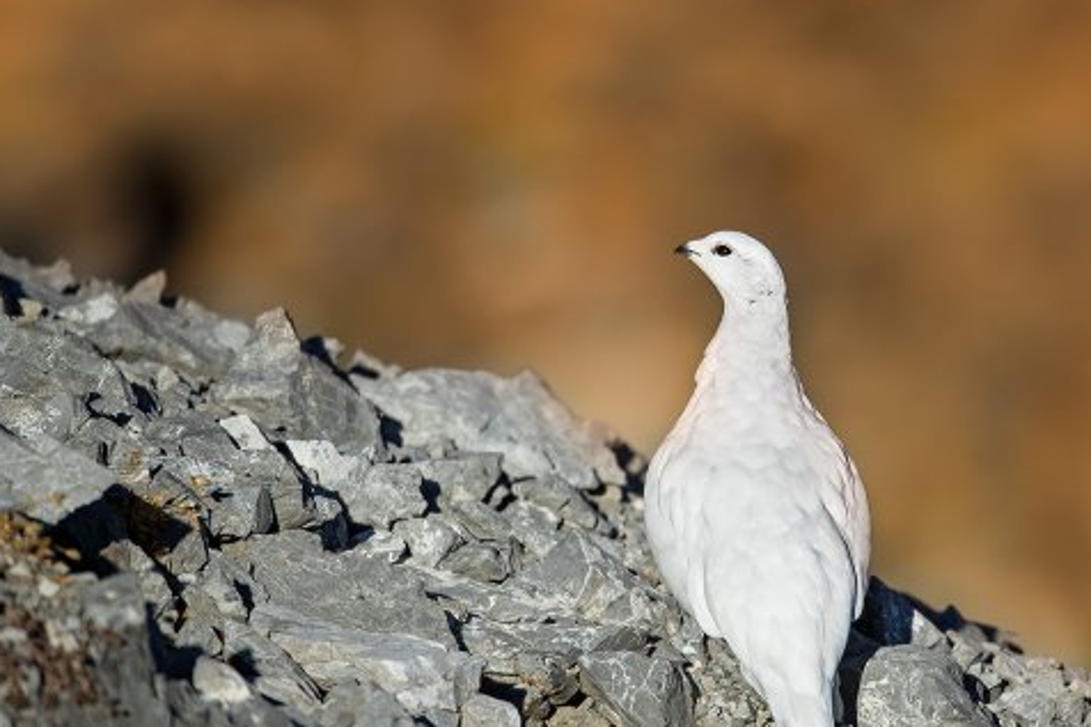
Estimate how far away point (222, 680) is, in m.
10.844
